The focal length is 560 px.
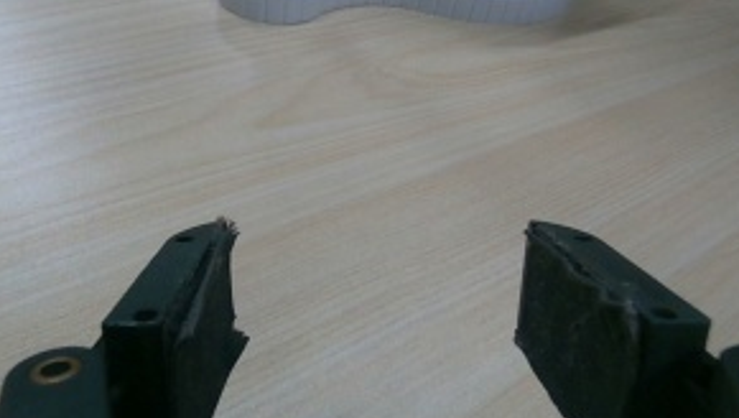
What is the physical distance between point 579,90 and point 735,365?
0.807ft

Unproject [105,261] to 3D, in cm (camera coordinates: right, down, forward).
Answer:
(-7.8, 1.5, 15.8)

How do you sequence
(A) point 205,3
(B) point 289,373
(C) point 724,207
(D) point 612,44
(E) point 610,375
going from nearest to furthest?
(E) point 610,375 → (B) point 289,373 → (C) point 724,207 → (A) point 205,3 → (D) point 612,44

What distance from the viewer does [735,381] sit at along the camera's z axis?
0.064 m

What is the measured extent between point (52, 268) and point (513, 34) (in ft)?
0.895

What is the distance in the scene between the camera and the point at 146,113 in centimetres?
21.3

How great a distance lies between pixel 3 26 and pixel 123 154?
11.1cm

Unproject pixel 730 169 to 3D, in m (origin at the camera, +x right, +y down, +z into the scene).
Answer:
(0.162, -0.018, 0.259)

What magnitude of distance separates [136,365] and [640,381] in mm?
64

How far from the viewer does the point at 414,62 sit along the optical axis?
0.281 m

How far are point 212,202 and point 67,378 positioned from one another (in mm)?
126

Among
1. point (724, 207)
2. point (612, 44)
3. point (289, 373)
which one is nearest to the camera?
point (289, 373)

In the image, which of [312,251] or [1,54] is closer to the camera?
[312,251]

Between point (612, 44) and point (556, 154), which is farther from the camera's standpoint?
point (612, 44)

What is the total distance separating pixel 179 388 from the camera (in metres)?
0.069

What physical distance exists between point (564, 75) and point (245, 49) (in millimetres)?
166

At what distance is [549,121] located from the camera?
0.262 m

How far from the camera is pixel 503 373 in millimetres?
156

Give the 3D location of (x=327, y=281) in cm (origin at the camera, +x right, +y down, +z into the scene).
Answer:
(-1.3, 2.2, 16.9)

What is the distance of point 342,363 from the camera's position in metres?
0.149

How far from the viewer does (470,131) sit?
0.799 ft

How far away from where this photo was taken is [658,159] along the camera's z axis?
0.254m

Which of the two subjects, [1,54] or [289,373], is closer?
[289,373]
